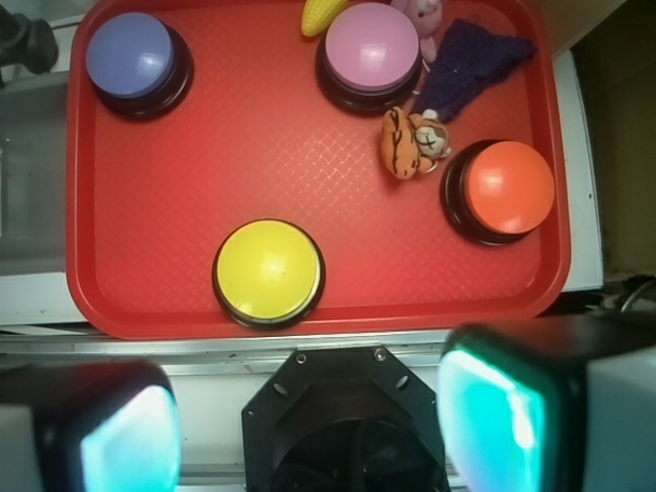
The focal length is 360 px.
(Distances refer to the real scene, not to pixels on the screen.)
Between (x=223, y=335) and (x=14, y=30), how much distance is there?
0.305 m

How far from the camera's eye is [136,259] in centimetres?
27.5

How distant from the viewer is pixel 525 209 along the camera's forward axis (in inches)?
10.43

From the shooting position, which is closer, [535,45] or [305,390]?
[305,390]

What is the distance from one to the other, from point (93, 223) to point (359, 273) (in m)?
0.220

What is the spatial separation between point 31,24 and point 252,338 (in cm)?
32.9

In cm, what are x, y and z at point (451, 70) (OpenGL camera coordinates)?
(10.0, 14.1, -28.5)

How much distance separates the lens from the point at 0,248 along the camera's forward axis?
271 mm

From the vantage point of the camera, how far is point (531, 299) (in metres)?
0.284

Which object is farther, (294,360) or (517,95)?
(517,95)

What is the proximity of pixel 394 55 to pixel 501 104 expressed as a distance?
109 mm

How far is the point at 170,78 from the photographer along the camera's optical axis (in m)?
0.268

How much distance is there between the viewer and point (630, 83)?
278 millimetres

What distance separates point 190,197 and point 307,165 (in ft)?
0.322

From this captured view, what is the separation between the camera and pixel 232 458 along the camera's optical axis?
26.8cm

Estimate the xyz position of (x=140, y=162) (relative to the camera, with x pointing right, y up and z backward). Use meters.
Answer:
(-0.153, 0.069, -0.281)

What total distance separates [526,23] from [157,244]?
0.368 metres

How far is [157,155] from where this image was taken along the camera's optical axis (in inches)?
11.11

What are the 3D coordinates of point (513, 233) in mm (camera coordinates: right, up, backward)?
(138, 10, -266)

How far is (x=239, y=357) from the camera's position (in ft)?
0.870
